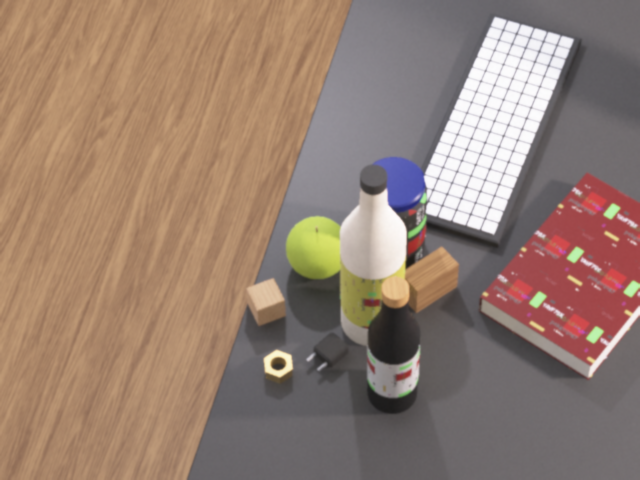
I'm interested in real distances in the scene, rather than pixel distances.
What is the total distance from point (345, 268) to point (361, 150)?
318 millimetres

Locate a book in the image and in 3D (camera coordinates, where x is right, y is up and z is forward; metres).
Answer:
(574,278), at (0.311, -0.047, 2.279)

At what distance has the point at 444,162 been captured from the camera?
240.6 cm

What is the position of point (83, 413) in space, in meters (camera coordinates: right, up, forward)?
(-0.377, -0.277, 2.972)

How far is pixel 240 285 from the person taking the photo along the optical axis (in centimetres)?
310.3

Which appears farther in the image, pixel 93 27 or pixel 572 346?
pixel 93 27

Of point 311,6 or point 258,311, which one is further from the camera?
point 311,6

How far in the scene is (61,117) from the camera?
330.9cm

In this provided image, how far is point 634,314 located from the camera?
2265mm

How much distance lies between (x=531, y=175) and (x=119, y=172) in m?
1.037

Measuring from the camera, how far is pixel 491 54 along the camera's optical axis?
2.502 meters

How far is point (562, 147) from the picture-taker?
2.434m

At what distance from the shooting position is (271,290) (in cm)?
227.4

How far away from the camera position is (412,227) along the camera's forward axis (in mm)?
2254

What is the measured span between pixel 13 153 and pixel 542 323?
1325 mm

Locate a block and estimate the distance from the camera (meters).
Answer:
(431, 278), 2.263 meters

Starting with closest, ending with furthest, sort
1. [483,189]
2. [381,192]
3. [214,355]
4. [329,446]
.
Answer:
[381,192] < [329,446] < [483,189] < [214,355]

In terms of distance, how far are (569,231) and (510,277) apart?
0.102 m

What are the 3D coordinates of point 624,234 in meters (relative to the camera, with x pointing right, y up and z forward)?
(0.378, 0.007, 2.314)
